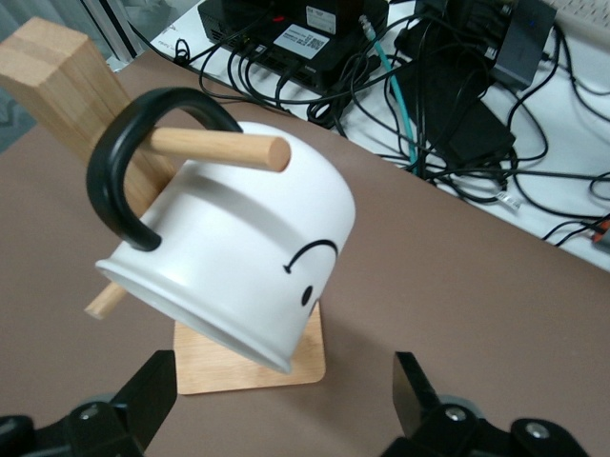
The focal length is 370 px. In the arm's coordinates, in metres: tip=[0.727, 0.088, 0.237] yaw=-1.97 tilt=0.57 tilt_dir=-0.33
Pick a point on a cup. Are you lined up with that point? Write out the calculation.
Cup: at (238, 267)
Where the gripper would land: (284, 372)
Error right in the picture ≈ -0.012 m
Error up in the picture ≈ 0.030 m
Picture right, in the arm's axes = (cos(yaw), sin(yaw)) = (cos(-1.97), sin(-1.97)) = (-0.389, -0.921)
Picture up, in the arm's axes = (-sin(yaw), cos(yaw)) = (0.921, -0.389)
Move = error right × picture right + error up × picture up = -0.012 × (-0.389, -0.921) + 0.030 × (0.921, -0.389) = (0.032, -0.001) m
Target = tip + move = (0.727, 0.088) + (0.032, -0.001) = (0.759, 0.087) m
Length of the move = √(0.032² + (-0.001)²) = 0.032 m
Lined up (within 0.02 m)? 0.032 ≥ 0.02, so no
